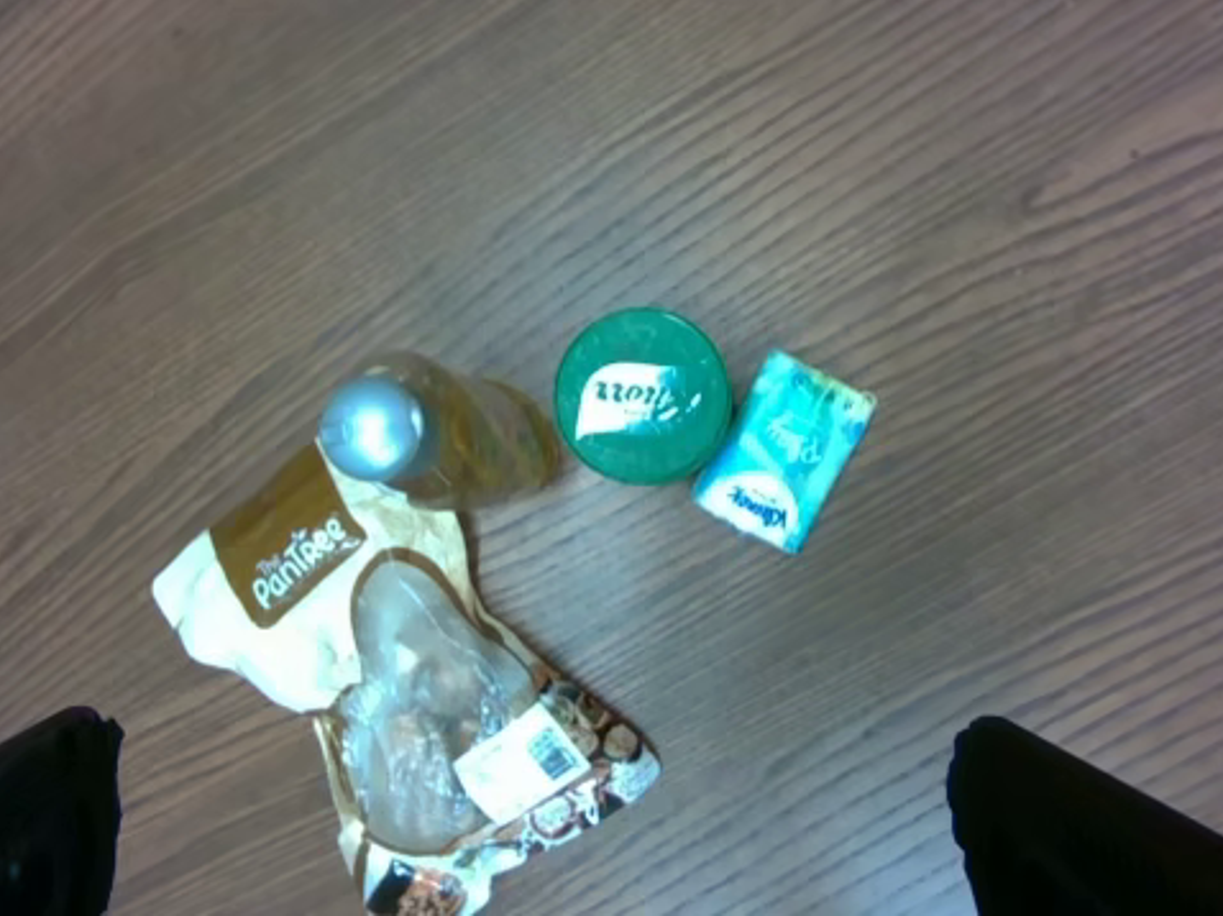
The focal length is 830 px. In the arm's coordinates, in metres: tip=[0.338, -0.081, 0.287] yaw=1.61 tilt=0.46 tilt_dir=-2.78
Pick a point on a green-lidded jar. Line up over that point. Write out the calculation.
Green-lidded jar: pixel (646, 400)
Going straight down, the gripper lands at: (658, 531)
Gap right in the picture ≈ -0.002 m
Gap up in the picture ≈ 0.055 m
Picture right, in the arm's axes = (cos(yaw), sin(yaw)) = (cos(1.61), sin(1.61)) = (-0.039, 0.999)
Picture up, in the arm's axes = (-sin(yaw), cos(yaw)) = (-0.999, -0.039)
Move = gap right × picture right + gap up × picture up = -0.002 × (-0.039, 0.999) + 0.055 × (-0.999, -0.039) = (-0.055, -0.004) m
Goal = tip + move = (0.338, -0.081) + (-0.055, -0.004) = (0.283, -0.085) m
Length of the move = √((-0.055)² + (-0.004)²) = 0.055 m
Lined up already (within 0.02 m)? 0.055 ≥ 0.02, so no
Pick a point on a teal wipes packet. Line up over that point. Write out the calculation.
Teal wipes packet: pixel (763, 484)
Going straight down, the gripper lands at: (658, 531)
Gap right in the picture ≈ 0.045 m
Gap up in the picture ≈ 0.023 m
Picture right, in the arm's axes = (cos(yaw), sin(yaw)) = (cos(1.61), sin(1.61)) = (-0.039, 0.999)
Picture up, in the arm's axes = (-sin(yaw), cos(yaw)) = (-0.999, -0.039)
Move = gap right × picture right + gap up × picture up = 0.045 × (-0.039, 0.999) + 0.023 × (-0.999, -0.039) = (-0.025, 0.044) m
Goal = tip + move = (0.338, -0.081) + (-0.025, 0.044) = (0.313, -0.037) m
Length of the move = √((-0.025)² + 0.044²) = 0.051 m
Lined up already (within 0.02 m)? 0.051 ≥ 0.02, so no
